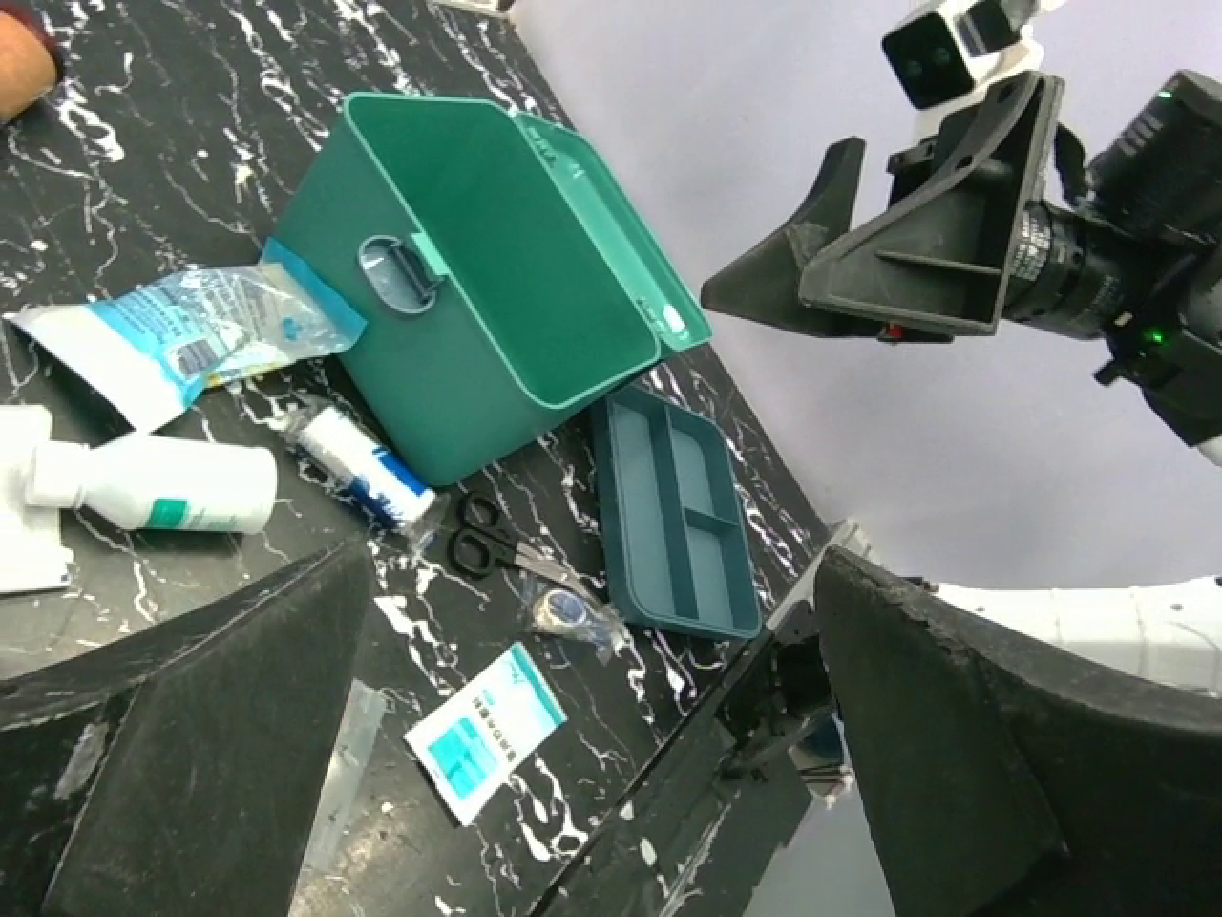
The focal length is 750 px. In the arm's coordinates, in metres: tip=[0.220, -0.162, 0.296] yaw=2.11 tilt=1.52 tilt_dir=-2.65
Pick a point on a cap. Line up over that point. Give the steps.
Cap: pixel (58, 469)
Going straight down, the gripper lands at: (149, 793)
Offset right in the image ≈ -0.086 m
Offset up in the image ≈ 0.112 m
Image right, in the arm's axes = (cos(yaw), sin(yaw)) = (cos(2.11), sin(2.11)) = (-0.513, 0.858)
Image up, in the arm's axes = (-sin(yaw), cos(yaw)) = (-0.858, -0.513)
Move = offset right · image right + offset up · image up = -0.086 · (-0.513, 0.858) + 0.112 · (-0.858, -0.513) = (-0.052, -0.131) m
Goal = tip + move = (0.220, -0.162) + (-0.052, -0.131) = (0.168, -0.293) m
Length of the move = √((-0.052)² + (-0.131)²) = 0.141 m
Lined up to begin with (within 0.02 m)? 0.141 ≥ 0.02, so no
